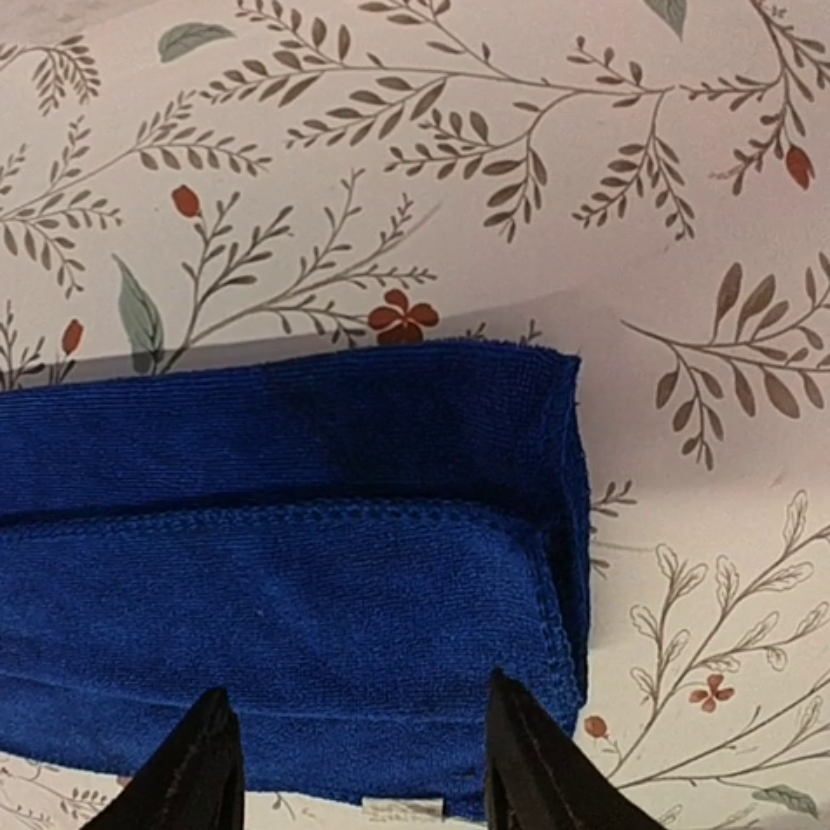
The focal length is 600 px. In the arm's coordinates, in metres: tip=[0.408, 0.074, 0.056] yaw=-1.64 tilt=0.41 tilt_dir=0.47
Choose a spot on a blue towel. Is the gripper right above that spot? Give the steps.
Blue towel: pixel (330, 537)
Going straight down, the gripper lands at: (400, 613)
Offset right in the picture ≈ -0.016 m
Offset up in the picture ≈ 0.018 m
Picture right, in the arm's axes = (cos(yaw), sin(yaw)) = (cos(-1.64), sin(-1.64)) = (-0.069, -0.998)
Picture up, in the arm's axes = (-sin(yaw), cos(yaw)) = (0.998, -0.069)
Move = offset right × picture right + offset up × picture up = -0.016 × (-0.069, -0.998) + 0.018 × (0.998, -0.069) = (0.019, 0.015) m
Goal = tip + move = (0.408, 0.074) + (0.019, 0.015) = (0.427, 0.089) m
Distance to move = √(0.019² + 0.015²) = 0.024 m
Lined up (within 0.02 m)? 0.024 ≥ 0.02, so no
